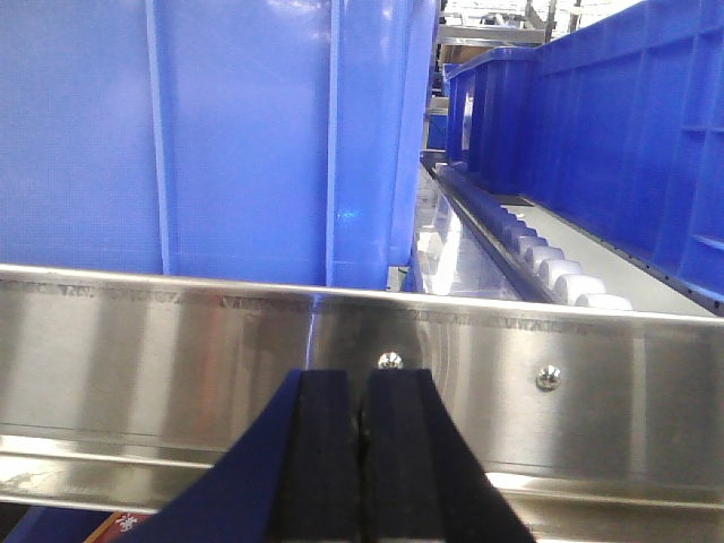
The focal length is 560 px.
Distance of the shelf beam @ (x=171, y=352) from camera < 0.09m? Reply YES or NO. NO.
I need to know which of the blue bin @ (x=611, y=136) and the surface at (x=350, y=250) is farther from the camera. The blue bin @ (x=611, y=136).
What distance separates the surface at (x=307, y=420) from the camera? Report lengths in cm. 9.1cm.
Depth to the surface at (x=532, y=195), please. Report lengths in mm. 571mm.
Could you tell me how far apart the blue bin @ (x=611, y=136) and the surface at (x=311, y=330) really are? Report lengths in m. 0.287m.
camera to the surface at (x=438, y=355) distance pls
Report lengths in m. 0.206m.
